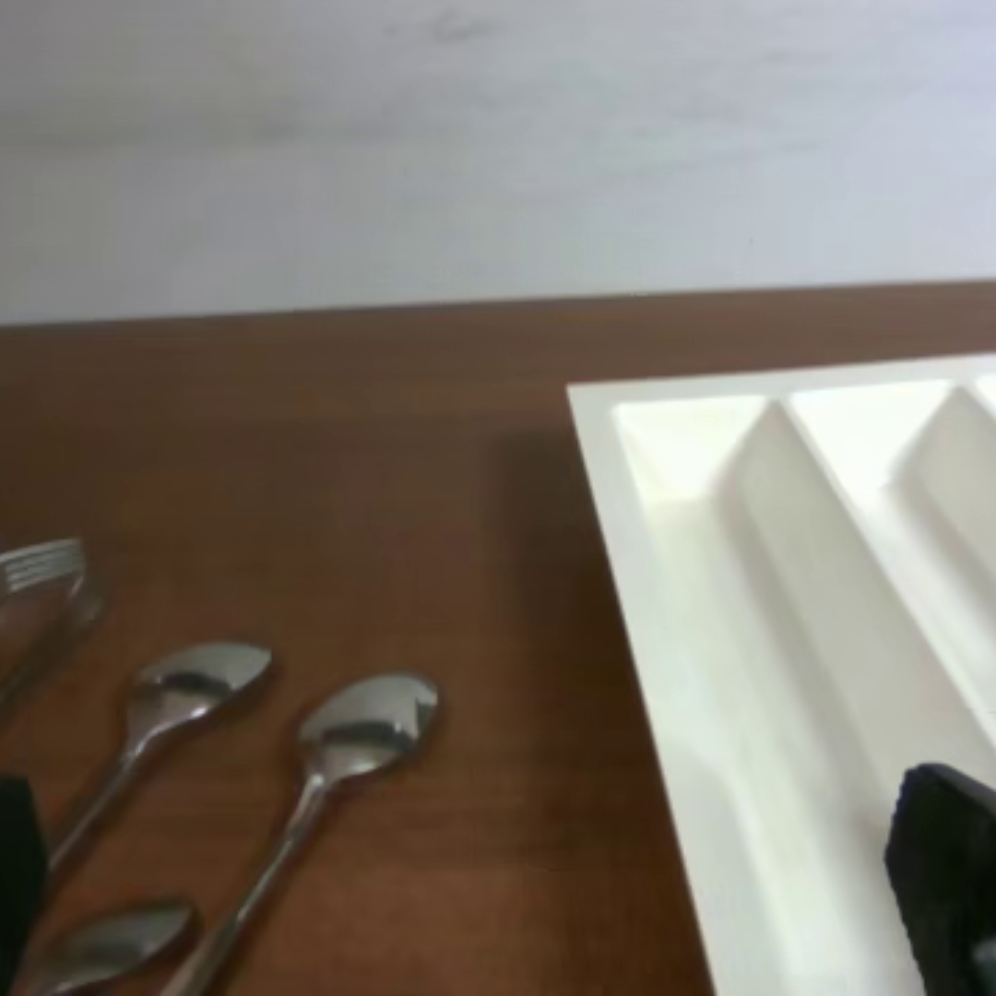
Q1. Does the fork at (48, 563) need to be pushed right or left to be horizontally centred in the photo?
A: right
B: left
A1. A

Q2. right or left: where does the fork at (48, 563) have to go to get to the spoon at (363, 731)?
A: left
B: right
A2. B

Q3. Is it true that advancing the gripper 12cm would make its fingertips overshoot the fork at (48, 563)?
A: Yes
B: No
A3. B

Q4. Assuming the spoon at (363, 731) stays put, should the fork at (48, 563) be carried down or up in the picture to reach it?
A: down
B: up
A4. A

